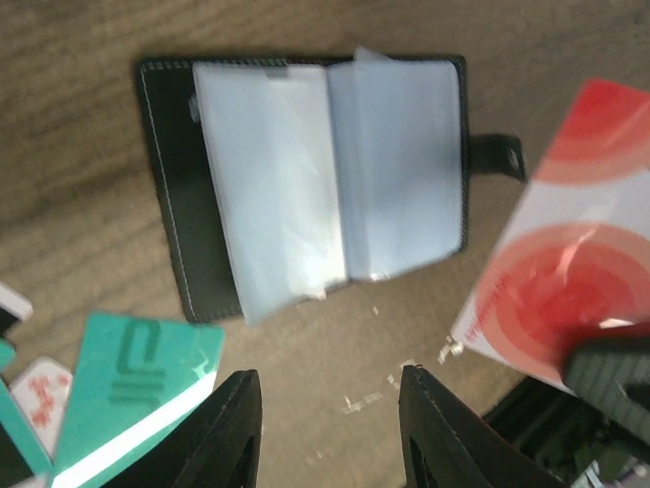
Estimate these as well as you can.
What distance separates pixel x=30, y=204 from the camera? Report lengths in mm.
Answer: 136 mm.
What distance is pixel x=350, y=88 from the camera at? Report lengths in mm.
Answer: 166 mm.
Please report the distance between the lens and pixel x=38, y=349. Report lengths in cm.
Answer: 14.5 cm.
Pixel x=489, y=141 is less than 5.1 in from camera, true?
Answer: No.
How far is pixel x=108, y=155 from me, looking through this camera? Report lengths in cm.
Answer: 14.4 cm.
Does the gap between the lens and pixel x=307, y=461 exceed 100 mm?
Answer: Yes.
